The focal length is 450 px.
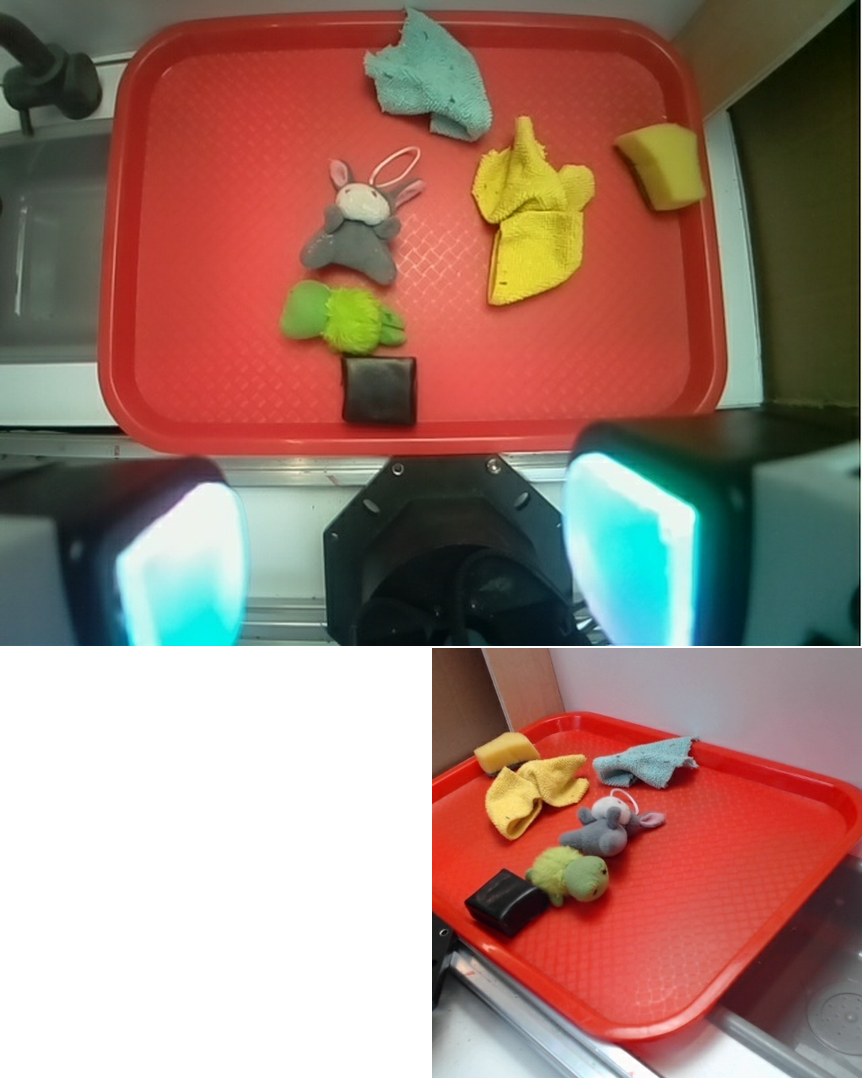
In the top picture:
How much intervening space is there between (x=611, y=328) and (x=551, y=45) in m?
0.195

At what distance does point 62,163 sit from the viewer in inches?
11.51

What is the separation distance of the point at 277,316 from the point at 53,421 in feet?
0.560

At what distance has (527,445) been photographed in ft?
0.845

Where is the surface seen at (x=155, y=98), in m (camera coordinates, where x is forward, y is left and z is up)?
(0.288, 0.173, 0.157)

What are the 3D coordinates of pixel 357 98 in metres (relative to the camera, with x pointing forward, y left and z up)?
(0.289, 0.034, 0.152)

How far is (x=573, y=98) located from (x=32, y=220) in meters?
0.385

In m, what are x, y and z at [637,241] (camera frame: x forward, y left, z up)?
(0.285, -0.149, 0.058)

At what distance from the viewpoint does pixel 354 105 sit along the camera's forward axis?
11.35 inches

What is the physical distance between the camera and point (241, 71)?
0.290 m

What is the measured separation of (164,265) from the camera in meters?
0.279

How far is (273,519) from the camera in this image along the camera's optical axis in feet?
0.908

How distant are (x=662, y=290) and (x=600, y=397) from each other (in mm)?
81

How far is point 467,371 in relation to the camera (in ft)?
0.903

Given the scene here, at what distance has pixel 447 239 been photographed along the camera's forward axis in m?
0.281

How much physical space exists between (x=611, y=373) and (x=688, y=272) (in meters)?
0.085

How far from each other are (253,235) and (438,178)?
123 millimetres

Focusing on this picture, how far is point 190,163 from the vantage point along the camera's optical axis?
0.284 meters
